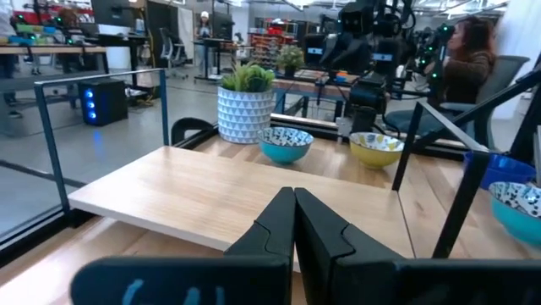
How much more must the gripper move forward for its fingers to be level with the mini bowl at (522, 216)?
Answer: Close to 22.3 cm.
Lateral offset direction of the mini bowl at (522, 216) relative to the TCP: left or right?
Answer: Right, as far as I can tell.
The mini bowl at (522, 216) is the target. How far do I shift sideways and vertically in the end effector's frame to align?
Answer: It's 32.9 cm right and 14.8 cm down in the gripper's frame.
